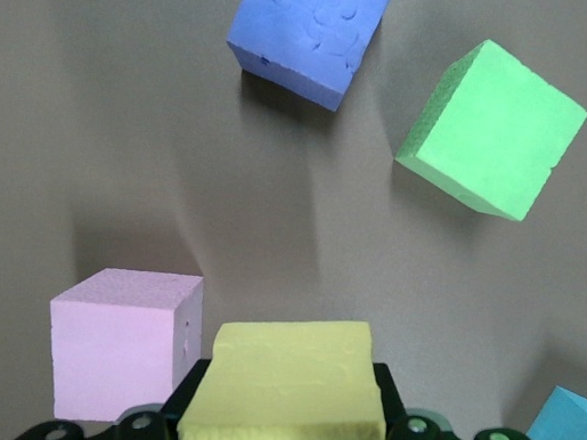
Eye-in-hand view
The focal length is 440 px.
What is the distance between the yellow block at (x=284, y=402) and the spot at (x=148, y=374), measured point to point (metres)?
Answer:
0.116 metres
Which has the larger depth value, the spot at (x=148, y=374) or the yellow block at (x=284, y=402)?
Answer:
the spot at (x=148, y=374)
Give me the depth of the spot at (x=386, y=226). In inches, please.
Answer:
10.4 inches
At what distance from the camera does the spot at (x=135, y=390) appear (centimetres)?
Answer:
22.1 centimetres
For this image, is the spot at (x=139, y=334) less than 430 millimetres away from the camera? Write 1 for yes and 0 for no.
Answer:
1
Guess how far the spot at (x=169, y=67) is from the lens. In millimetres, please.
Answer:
257 millimetres
